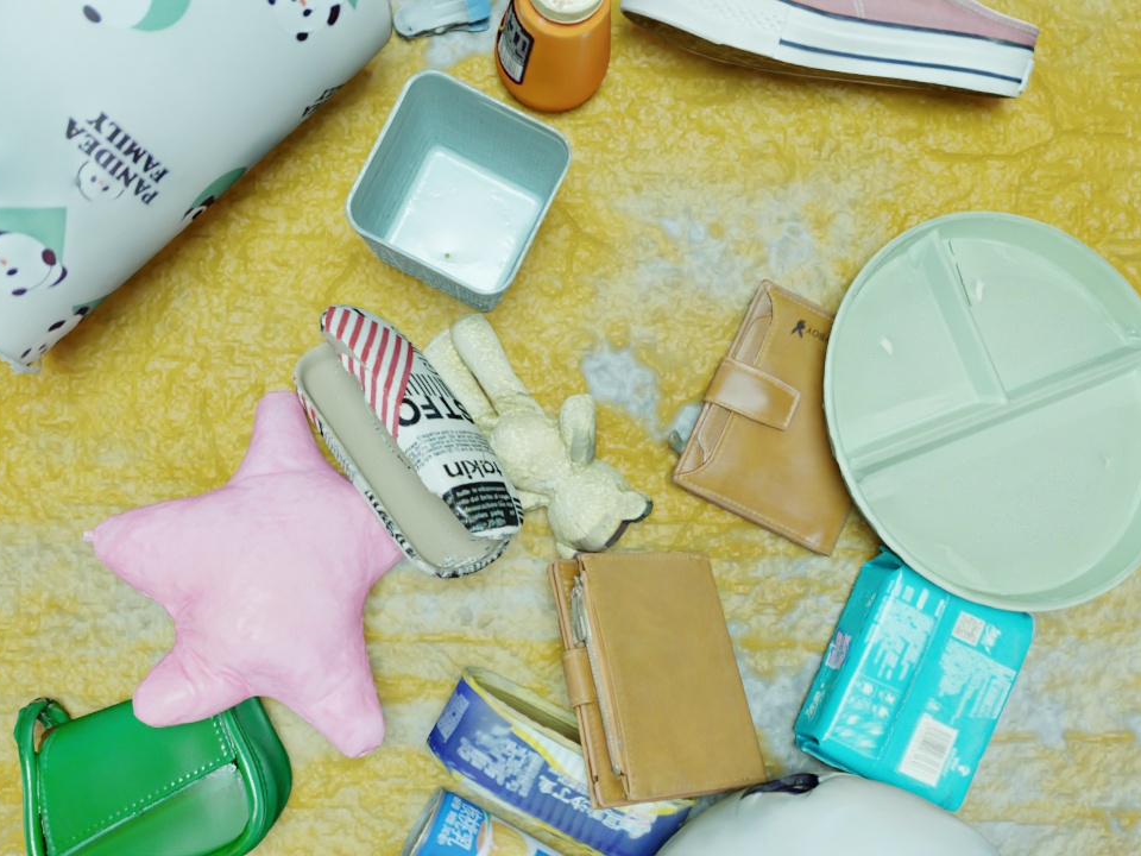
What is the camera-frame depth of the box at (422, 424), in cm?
59.1
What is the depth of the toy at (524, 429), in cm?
61.3
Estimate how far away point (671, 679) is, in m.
0.57
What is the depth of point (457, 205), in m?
0.54
